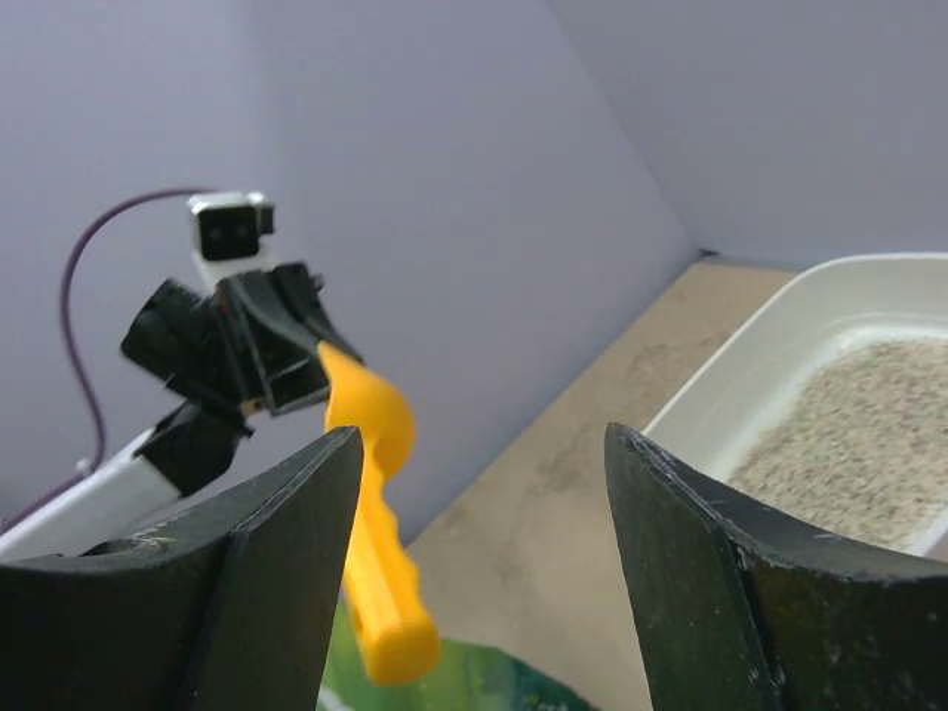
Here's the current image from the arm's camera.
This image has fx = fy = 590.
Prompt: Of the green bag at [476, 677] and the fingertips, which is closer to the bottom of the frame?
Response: The green bag at [476, 677].

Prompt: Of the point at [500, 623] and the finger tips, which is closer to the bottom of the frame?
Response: The point at [500, 623].

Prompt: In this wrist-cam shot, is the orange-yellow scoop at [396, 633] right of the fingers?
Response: No.

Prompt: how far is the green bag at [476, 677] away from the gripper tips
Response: 29.4cm.

